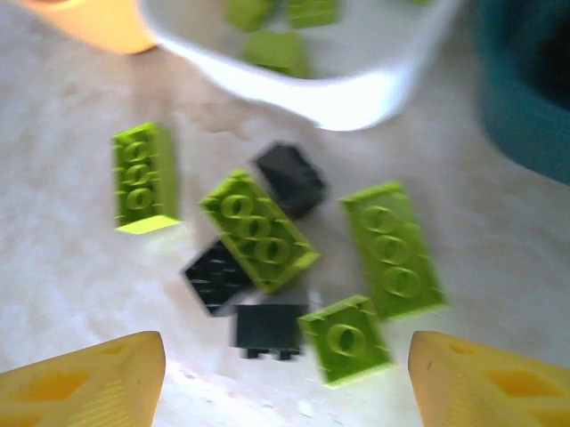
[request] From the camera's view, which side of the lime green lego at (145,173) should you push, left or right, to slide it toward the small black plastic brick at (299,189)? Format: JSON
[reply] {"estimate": "left"}
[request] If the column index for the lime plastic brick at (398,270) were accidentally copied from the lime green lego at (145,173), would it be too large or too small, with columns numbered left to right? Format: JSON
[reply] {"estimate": "too small"}
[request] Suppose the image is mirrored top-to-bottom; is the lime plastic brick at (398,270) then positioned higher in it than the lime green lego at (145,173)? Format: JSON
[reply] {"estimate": "yes"}
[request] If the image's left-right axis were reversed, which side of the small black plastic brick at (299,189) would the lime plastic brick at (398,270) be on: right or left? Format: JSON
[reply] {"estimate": "left"}
